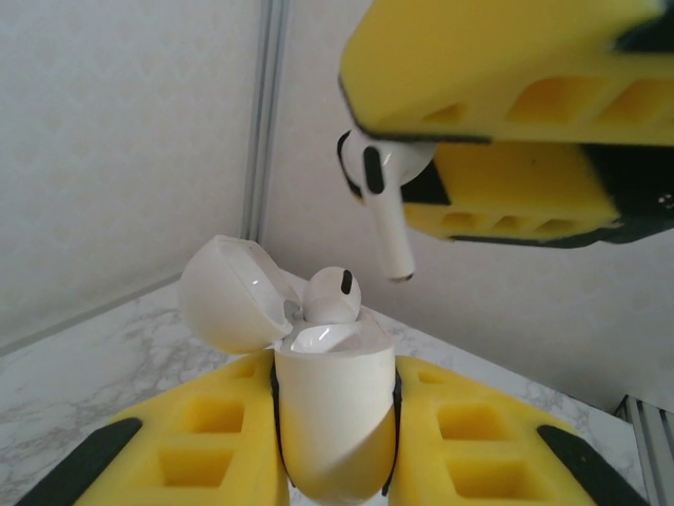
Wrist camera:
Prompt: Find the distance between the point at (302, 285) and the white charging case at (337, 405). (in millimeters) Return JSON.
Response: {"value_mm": 704}

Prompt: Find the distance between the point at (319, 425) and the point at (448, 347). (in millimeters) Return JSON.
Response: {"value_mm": 640}

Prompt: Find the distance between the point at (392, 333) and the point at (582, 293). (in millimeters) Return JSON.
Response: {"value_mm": 296}

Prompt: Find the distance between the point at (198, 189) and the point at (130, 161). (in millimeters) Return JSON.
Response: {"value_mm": 154}

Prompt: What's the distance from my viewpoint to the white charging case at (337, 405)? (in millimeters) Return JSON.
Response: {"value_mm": 66}

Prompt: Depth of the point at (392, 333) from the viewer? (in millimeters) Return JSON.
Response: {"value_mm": 675}

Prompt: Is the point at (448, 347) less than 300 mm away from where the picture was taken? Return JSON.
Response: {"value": false}

